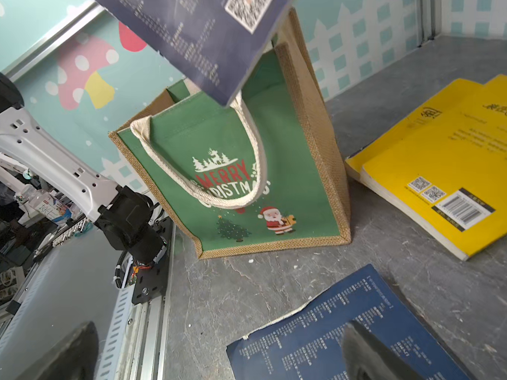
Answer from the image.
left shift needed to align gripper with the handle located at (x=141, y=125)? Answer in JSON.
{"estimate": true}
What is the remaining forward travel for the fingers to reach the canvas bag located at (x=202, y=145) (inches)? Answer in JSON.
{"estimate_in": 9.0}
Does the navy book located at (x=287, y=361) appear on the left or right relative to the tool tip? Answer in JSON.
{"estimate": "right"}
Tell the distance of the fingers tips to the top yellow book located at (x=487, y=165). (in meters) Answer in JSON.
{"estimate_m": 0.351}
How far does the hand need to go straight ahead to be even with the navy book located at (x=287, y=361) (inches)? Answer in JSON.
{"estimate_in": 3.8}
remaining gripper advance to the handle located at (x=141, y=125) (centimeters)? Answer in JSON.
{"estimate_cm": 24.0}
